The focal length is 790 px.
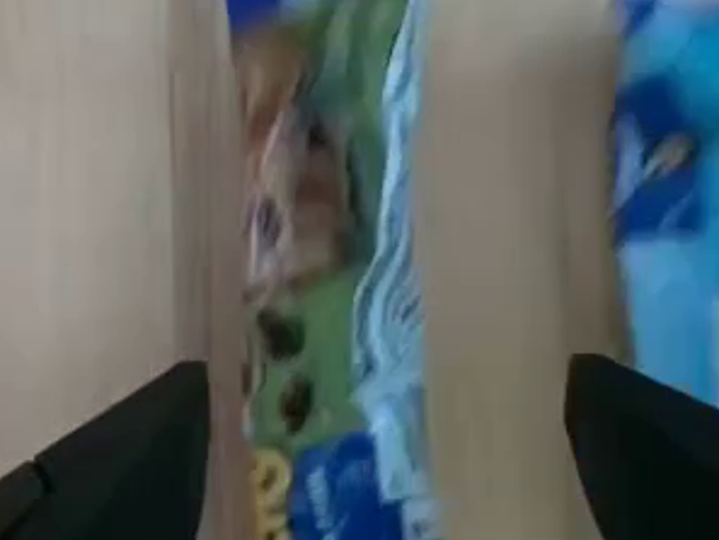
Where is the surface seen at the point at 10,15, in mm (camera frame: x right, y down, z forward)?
(-75, -54, 161)

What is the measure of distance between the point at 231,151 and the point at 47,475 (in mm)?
106

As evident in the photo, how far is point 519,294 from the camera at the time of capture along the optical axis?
6.88 inches

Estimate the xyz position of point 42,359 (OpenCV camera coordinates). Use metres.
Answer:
(-0.064, 0.018, 0.155)

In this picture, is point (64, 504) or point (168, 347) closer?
point (64, 504)

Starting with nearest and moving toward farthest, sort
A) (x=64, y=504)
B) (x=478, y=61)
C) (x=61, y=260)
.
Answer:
(x=64, y=504), (x=61, y=260), (x=478, y=61)

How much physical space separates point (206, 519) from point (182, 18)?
0.106 m

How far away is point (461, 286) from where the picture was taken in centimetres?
17.3

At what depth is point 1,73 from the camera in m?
0.159

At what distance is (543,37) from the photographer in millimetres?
183

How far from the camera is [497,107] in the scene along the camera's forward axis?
0.179 meters

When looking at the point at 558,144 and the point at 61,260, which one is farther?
the point at 558,144

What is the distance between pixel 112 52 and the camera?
0.164 m

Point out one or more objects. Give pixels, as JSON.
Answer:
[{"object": "blue-white bar", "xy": [342, 286]}]

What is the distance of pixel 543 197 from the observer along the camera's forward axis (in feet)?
0.586

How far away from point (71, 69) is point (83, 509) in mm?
122

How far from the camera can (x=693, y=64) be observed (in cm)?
16.1
